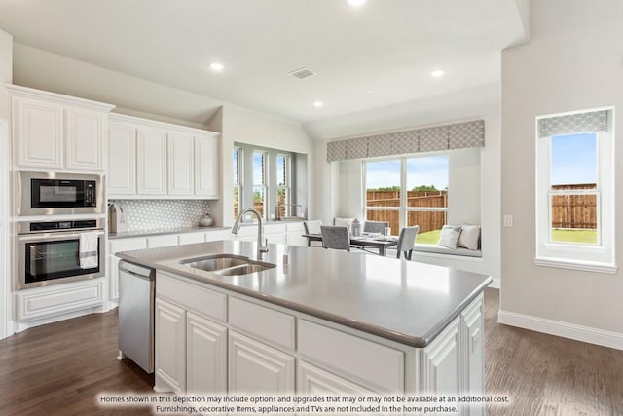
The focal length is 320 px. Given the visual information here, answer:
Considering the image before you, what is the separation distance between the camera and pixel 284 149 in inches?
254

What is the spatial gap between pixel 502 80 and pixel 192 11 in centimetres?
311

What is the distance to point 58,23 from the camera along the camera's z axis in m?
2.89

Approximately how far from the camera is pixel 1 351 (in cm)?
278

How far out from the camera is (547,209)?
339 centimetres

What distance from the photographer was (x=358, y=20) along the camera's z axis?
2826mm

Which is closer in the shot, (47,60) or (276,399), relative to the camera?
(276,399)

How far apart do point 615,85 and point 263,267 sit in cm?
344

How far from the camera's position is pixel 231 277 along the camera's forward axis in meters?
1.74

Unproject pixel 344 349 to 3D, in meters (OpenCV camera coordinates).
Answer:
(0.12, 0.52, 1.18)

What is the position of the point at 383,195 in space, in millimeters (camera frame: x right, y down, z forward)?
(1472, -260, 6617)

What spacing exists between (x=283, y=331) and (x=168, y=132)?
13.7ft

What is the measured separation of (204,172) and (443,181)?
4.13 m

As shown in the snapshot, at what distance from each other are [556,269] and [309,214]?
466 cm

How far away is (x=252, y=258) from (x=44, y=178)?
2635 mm

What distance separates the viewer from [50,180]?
335 centimetres

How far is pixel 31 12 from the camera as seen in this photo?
272cm

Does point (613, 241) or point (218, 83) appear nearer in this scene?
point (613, 241)

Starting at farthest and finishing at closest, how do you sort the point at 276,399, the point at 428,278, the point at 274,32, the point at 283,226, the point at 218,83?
the point at 283,226
the point at 218,83
the point at 274,32
the point at 428,278
the point at 276,399

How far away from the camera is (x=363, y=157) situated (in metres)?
6.41

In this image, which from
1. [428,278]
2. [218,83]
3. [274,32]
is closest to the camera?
[428,278]

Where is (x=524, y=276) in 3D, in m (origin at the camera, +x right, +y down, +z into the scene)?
(2.20, 0.70, 3.32)

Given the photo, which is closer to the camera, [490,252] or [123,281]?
[123,281]
